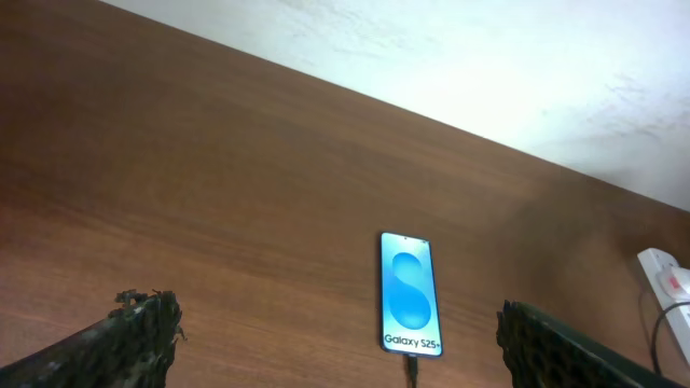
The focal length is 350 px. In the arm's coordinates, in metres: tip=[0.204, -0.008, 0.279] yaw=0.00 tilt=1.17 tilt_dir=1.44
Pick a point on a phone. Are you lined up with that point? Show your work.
Phone: pixel (411, 323)
Going straight down, the gripper lands: below the picture
Error right in the picture ~ 0.170 m
Error up in the picture ~ 0.112 m
Picture right, in the arm's axes = (cos(yaw), sin(yaw)) = (cos(0.00), sin(0.00)) = (1.000, 0.000)
Picture up, in the arm's axes = (-sin(yaw), cos(yaw)) = (0.000, 1.000)
Move = error right * picture right + error up * picture up = 0.170 * (1.000, 0.000) + 0.112 * (0.000, 1.000) = (0.170, 0.112) m
Target = tip + move = (0.204, -0.008) + (0.170, 0.112) = (0.374, 0.104) m
Distance to move = sqrt(0.170**2 + 0.112**2) = 0.204 m
Lined up (within 0.02 m)? 0.204 >= 0.02, so no
